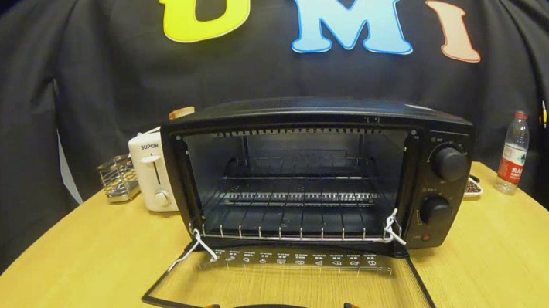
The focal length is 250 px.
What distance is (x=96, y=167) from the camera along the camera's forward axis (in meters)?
0.762

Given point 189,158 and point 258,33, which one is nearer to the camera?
point 189,158

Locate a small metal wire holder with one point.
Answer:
[120,178]

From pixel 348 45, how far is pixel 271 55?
223 mm

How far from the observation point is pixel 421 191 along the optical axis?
0.219 metres

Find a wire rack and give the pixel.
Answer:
[291, 214]

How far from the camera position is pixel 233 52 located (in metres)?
0.679

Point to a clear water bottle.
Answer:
(513, 154)

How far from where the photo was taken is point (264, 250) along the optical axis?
272 mm

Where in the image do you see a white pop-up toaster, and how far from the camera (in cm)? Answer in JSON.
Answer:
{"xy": [152, 172], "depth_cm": 36.9}

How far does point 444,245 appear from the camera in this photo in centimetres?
25.2

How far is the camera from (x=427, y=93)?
0.660 m

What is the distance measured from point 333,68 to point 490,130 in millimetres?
617

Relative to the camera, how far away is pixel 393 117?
0.685 ft

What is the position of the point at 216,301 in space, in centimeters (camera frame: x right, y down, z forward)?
(-5.9, 15.7, 19.3)

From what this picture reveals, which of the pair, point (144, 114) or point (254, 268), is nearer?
point (254, 268)

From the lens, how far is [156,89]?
0.713 meters

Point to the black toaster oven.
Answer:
[319,172]

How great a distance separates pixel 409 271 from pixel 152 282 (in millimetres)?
293

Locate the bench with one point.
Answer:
(504, 295)

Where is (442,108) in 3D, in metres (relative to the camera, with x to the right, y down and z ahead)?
(0.530, -0.206, 0.665)

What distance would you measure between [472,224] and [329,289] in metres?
0.277

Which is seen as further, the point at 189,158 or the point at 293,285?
the point at 189,158
